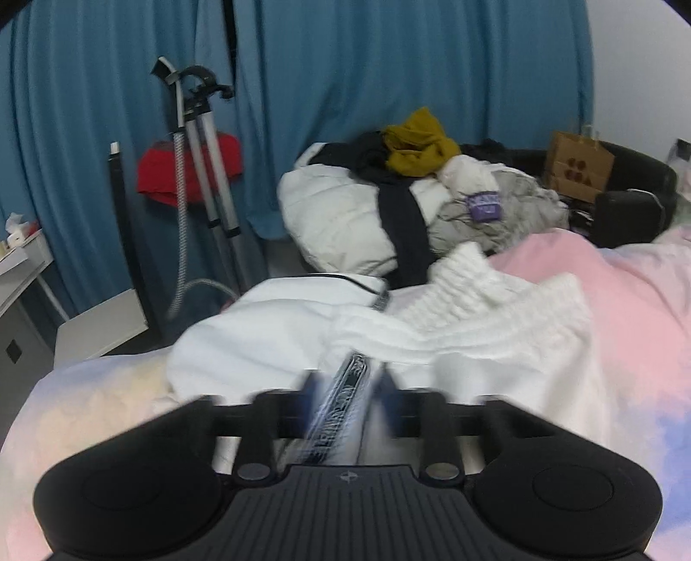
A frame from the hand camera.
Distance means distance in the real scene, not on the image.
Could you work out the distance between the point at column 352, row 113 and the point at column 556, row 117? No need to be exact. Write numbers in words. one thousand one hundred eighteen millimetres
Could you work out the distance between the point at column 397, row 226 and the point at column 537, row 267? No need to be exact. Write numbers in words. four hundred eighty-six millimetres
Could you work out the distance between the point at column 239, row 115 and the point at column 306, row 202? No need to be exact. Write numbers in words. five hundred twenty-nine millimetres
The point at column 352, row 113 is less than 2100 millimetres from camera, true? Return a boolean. true
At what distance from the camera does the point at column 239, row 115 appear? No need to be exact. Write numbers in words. one thousand forty millimetres
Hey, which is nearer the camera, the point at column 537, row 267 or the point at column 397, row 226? the point at column 537, row 267
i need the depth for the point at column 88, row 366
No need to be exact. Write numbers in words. three hundred seventy-one millimetres
